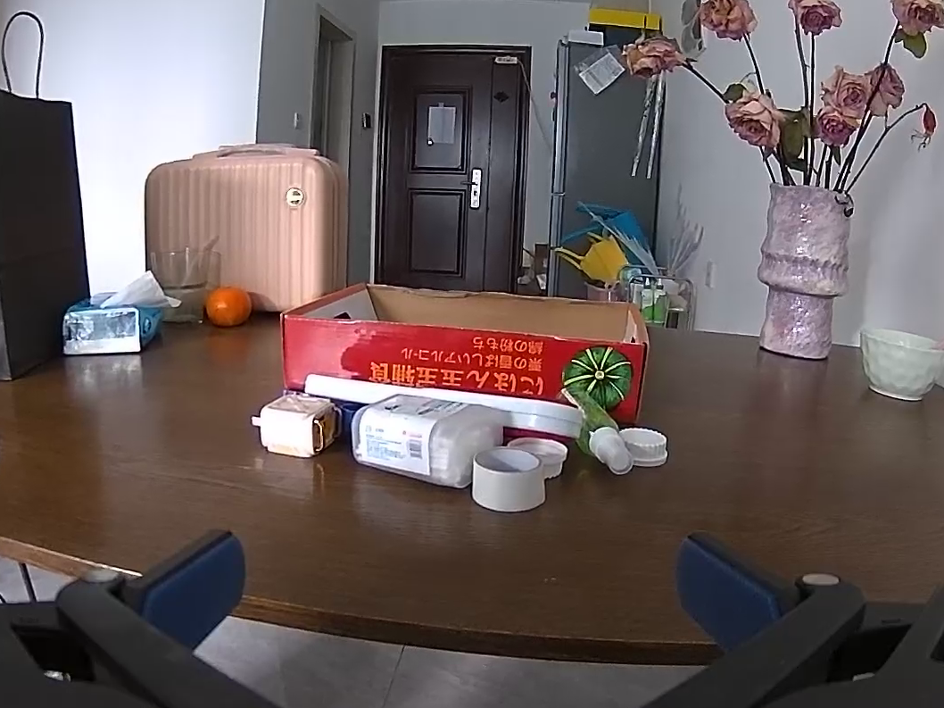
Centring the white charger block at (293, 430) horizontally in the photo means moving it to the right.
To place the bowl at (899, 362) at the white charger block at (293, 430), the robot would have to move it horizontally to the left in the image.
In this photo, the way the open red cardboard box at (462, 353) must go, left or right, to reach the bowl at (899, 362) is right.
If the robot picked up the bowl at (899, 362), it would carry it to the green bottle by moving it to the left in the frame.
